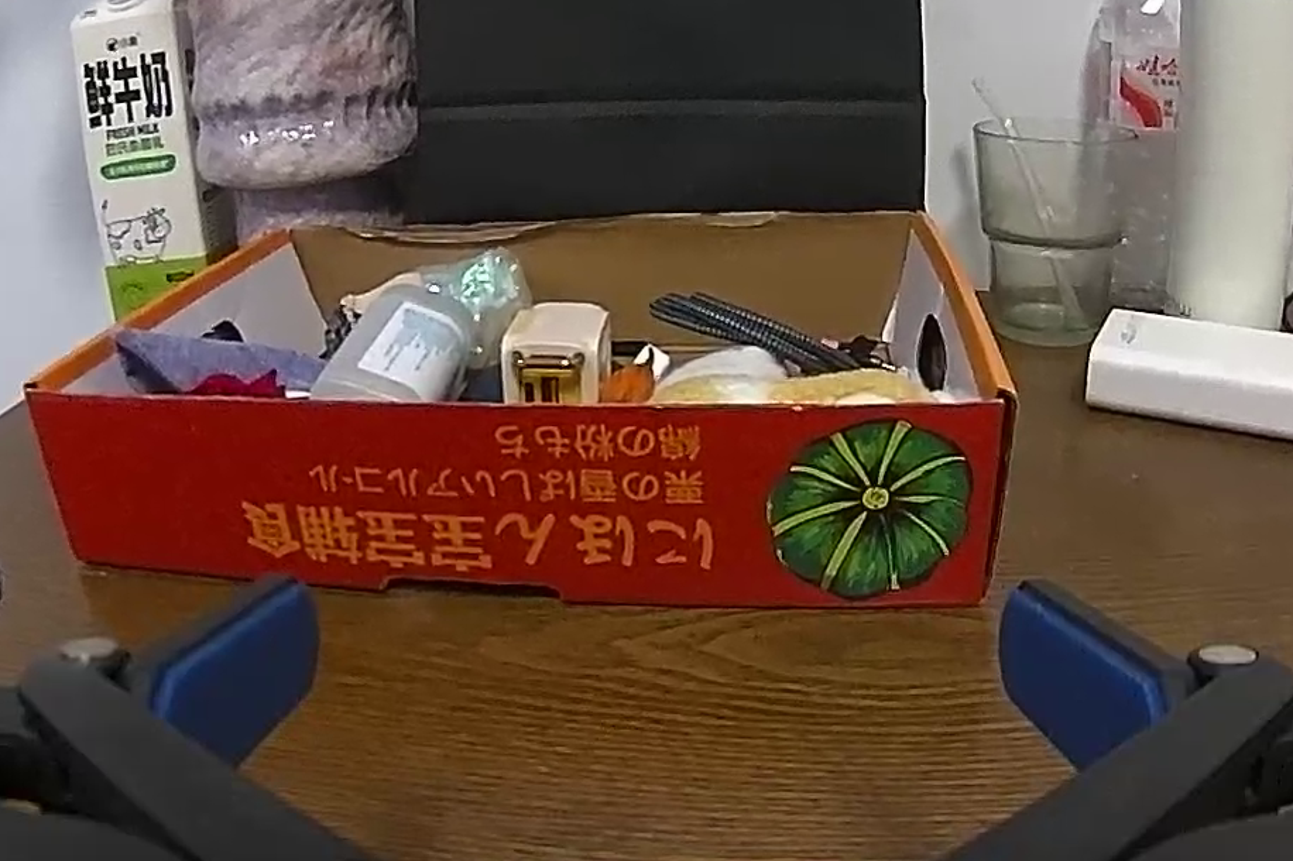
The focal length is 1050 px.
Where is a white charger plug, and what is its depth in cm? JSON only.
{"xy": [548, 356], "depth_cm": 35.2}
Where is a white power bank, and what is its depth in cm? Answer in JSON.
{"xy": [1249, 401], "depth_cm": 39.7}
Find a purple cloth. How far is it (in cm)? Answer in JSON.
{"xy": [209, 366], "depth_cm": 38.9}
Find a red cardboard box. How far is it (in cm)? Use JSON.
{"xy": [518, 493], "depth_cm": 30.8}
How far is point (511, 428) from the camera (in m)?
0.299
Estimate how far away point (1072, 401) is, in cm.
44.9
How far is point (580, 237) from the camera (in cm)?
51.8
